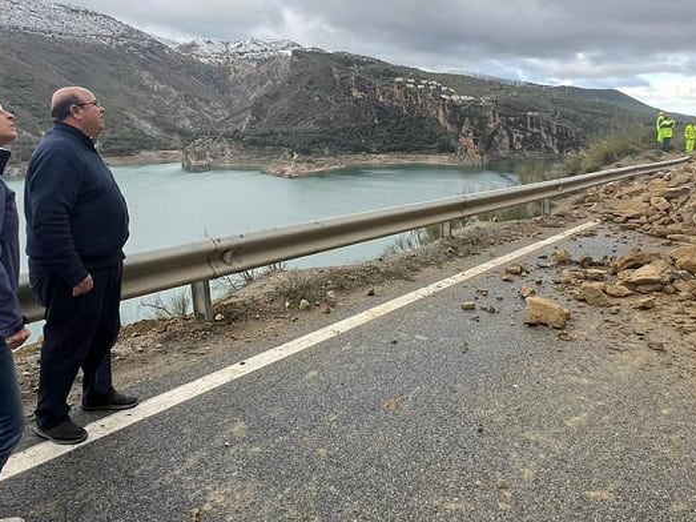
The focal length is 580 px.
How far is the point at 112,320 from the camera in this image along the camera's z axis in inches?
127

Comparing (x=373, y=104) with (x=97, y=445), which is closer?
(x=97, y=445)

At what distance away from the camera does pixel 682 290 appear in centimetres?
486

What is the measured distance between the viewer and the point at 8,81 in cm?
7097

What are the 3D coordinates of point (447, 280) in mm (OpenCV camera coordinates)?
(956, 123, 5551)

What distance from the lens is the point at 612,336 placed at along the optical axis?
4101 millimetres

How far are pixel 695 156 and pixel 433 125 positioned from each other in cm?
4737

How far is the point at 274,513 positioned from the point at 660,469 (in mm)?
1586

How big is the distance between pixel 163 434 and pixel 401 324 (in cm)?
195

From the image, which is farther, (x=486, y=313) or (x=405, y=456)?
(x=486, y=313)

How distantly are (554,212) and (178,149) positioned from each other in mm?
43518

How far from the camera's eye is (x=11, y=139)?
6.98ft

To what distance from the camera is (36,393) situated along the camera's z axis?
3479mm

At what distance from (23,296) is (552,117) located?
62.1 meters

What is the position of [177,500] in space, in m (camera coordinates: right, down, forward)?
(-0.65, 0.88, 2.43)

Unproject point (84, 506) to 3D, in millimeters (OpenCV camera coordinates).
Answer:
(-998, 896, 2408)

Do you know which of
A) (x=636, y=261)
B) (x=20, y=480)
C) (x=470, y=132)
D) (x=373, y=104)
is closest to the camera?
(x=20, y=480)

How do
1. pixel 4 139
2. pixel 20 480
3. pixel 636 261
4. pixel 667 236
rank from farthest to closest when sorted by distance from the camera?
pixel 667 236 → pixel 636 261 → pixel 20 480 → pixel 4 139

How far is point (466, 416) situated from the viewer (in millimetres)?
3017

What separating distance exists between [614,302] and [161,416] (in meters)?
3.54

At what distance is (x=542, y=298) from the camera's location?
4.46 meters

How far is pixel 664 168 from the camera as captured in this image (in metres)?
13.4

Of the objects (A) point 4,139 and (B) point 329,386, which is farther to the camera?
(B) point 329,386
